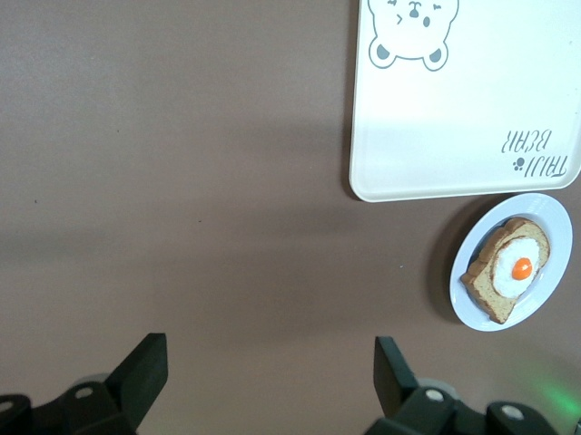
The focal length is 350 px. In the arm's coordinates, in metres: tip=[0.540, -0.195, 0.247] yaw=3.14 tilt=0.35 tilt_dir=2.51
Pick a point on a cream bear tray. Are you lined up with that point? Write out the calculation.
Cream bear tray: at (467, 108)
Going straight down, the gripper lands at: (220, 216)
Offset right in the picture ~ 0.317 m
Offset up in the picture ~ 0.114 m
Picture right, in the arm's axes = (cos(yaw), sin(yaw)) = (cos(3.14), sin(3.14)) = (-1.000, 0.002)
Picture up, in the arm's axes = (-sin(yaw), cos(yaw)) = (-0.002, -1.000)
Move = offset right * picture right + offset up * picture up = 0.317 * (-1.000, 0.002) + 0.114 * (-0.002, -1.000) = (-0.317, -0.113) m
Target = tip + move = (0.540, -0.195) + (-0.317, -0.113) = (0.223, -0.308) m
Length of the move = sqrt((-0.317)**2 + (-0.113)**2) = 0.337 m
Lined up (within 0.02 m)? 0.337 >= 0.02, so no
